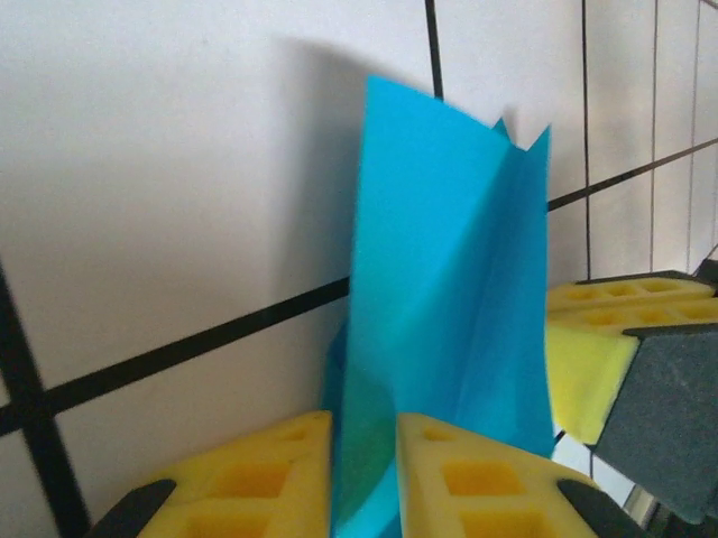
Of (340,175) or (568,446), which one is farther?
(568,446)

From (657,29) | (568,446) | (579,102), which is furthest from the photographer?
(657,29)

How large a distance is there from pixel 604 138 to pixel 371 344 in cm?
16.9

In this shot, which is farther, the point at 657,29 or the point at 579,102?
the point at 657,29

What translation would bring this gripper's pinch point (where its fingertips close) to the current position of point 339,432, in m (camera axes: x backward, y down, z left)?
(0.001, 0.000, 0.005)

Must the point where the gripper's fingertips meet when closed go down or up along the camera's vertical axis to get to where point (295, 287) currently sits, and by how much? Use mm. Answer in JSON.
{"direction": "up", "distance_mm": 31}

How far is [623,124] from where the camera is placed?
21.5cm

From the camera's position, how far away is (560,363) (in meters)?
0.126

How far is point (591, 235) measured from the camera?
198mm

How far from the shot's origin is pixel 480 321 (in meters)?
0.126

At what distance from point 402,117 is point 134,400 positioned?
70 millimetres

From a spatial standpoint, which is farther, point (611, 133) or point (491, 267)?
point (611, 133)

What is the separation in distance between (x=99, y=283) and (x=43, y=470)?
2.7cm

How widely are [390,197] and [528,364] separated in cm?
6.7

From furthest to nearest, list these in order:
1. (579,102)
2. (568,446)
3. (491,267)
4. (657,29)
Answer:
(657,29) → (568,446) → (579,102) → (491,267)

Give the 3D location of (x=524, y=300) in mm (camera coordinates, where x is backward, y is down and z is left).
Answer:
(-123, 8, -47)

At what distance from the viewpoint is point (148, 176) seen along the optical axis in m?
0.069

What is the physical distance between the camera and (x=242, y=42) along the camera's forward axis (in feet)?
0.254

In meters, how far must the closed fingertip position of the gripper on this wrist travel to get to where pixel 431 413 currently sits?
0.026

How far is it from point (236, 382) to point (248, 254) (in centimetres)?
2.4

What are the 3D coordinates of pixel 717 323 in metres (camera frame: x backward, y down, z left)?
(-0.113, 0.013, -0.093)

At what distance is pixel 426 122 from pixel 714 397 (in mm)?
99

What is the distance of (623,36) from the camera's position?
20.5 centimetres

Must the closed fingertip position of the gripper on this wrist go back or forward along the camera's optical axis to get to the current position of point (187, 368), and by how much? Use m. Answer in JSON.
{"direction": "back", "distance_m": 0.018}

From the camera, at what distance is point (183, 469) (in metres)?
0.067

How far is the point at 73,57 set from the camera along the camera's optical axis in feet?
0.199

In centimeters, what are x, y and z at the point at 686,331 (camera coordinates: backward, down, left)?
(-11.0, 1.5, -8.2)
